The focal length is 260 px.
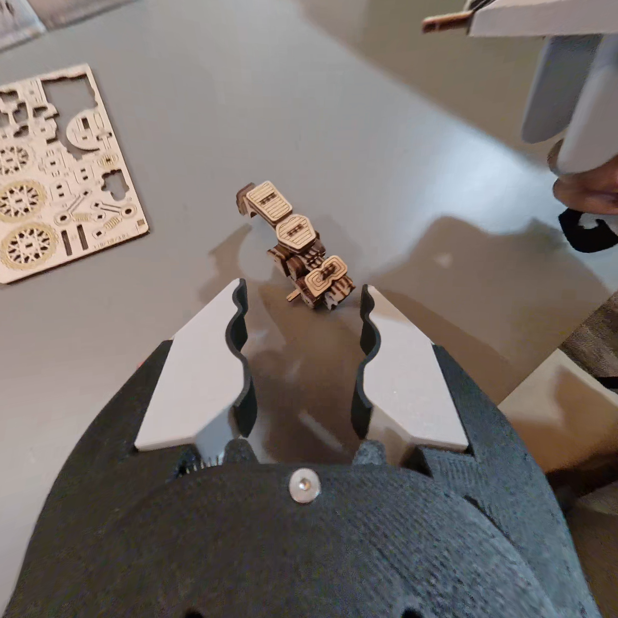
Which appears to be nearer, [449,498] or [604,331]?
[449,498]

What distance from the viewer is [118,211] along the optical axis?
17.2cm

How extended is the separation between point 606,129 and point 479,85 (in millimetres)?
176

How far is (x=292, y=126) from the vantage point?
0.655 ft

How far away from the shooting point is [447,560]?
41 mm

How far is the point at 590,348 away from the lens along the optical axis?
0.888 m

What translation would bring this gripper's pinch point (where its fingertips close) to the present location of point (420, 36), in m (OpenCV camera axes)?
(0.100, -0.229, 0.079)

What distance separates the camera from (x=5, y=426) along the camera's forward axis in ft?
0.448

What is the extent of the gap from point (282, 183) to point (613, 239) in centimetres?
20.4

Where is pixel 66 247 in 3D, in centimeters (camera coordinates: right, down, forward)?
(-15.3, -3.9, 16.3)

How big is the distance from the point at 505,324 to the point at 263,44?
0.294 m

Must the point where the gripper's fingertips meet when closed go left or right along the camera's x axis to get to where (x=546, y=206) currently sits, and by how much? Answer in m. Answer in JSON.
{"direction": "right", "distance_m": 0.170}

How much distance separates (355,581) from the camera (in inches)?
1.55

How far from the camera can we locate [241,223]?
175 mm

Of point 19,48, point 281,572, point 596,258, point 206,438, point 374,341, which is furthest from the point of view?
point 19,48

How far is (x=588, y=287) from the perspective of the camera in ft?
0.554

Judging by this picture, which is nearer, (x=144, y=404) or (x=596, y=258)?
(x=144, y=404)

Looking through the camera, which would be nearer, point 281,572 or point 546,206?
point 281,572

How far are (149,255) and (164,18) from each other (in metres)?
0.231

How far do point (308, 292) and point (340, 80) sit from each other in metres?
0.196

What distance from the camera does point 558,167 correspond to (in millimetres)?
108

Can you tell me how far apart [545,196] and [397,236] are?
11.6cm

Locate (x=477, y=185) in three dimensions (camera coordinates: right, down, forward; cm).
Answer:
(12.3, -9.0, 18.9)

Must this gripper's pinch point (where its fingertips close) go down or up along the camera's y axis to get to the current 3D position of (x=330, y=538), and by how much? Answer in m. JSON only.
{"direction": "down", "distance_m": 0.053}

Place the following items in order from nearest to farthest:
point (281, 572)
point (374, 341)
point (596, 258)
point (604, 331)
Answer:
point (281, 572) < point (374, 341) < point (596, 258) < point (604, 331)

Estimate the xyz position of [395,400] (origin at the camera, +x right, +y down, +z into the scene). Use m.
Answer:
(0.024, 0.025, 0.071)

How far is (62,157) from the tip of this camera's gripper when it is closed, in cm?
19.8
